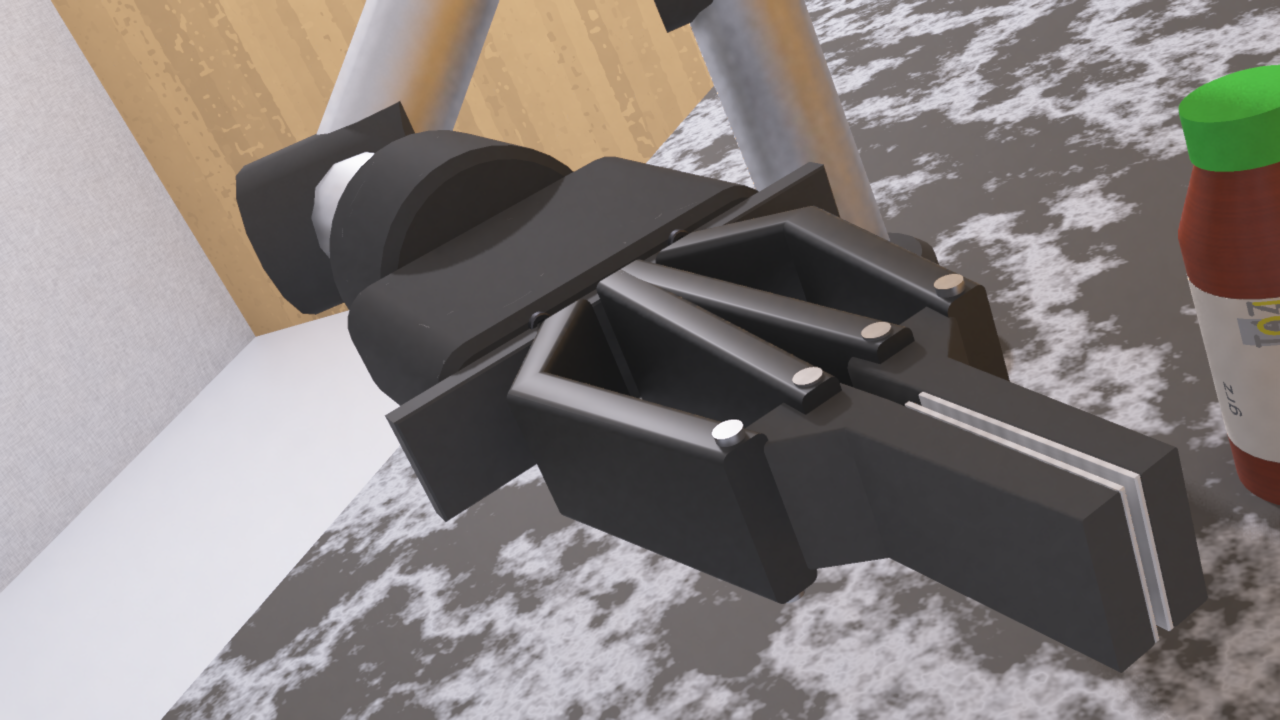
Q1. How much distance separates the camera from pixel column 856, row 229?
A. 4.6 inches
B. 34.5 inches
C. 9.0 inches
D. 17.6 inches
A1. C.

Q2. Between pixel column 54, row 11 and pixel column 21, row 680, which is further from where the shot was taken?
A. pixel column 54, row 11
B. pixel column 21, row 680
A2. A.

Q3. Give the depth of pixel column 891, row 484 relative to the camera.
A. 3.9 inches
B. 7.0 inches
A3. B.

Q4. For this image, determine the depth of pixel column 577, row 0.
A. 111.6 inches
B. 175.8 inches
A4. A.

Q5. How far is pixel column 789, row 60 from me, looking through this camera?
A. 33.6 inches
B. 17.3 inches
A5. B.

